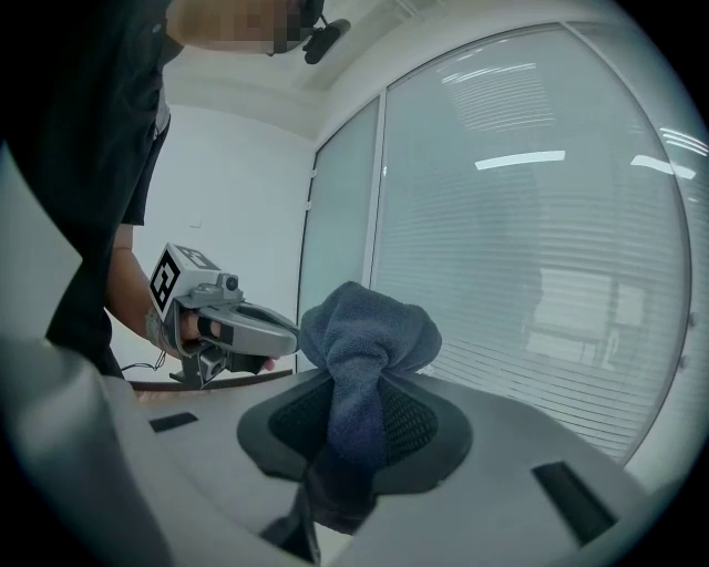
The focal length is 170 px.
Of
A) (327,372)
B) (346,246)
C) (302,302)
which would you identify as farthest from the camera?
(302,302)

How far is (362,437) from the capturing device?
0.255 feet

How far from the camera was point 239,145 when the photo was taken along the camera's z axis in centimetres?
102.2

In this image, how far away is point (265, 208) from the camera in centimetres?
126.8

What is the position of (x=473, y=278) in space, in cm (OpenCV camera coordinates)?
(34.0, -1.6, 42.5)

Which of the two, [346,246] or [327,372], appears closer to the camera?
[327,372]

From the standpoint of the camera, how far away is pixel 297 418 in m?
0.06

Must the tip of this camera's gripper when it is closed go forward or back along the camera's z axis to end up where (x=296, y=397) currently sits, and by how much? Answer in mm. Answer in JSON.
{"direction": "back", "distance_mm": 41}

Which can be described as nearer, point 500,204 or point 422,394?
point 422,394

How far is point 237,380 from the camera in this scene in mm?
1182

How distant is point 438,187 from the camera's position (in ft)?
1.66

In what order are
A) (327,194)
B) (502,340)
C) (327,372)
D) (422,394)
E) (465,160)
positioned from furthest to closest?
1. (327,194)
2. (465,160)
3. (502,340)
4. (327,372)
5. (422,394)

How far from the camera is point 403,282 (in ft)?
2.04

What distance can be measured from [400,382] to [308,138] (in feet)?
6.78

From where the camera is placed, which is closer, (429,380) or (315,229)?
(429,380)

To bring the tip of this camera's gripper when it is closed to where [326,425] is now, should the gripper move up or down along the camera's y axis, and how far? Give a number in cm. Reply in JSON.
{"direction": "down", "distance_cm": 3.6}

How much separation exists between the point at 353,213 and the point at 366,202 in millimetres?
105

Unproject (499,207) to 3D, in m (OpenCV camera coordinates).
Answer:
(0.400, -0.214, 0.360)

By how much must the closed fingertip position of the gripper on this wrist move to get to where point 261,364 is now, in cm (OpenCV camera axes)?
(-10.4, 4.3, 6.6)

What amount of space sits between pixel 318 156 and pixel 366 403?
1.88 meters

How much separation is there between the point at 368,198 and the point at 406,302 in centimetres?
54.2

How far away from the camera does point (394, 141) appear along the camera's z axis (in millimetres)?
655

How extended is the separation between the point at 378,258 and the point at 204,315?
664 millimetres

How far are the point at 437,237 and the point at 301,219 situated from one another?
130.0cm

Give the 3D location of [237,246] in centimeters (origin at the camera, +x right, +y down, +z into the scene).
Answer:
(-95.8, -30.6, 118.0)

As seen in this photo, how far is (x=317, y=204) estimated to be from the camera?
1.29m

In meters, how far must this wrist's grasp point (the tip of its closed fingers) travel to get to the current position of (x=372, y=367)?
0.02
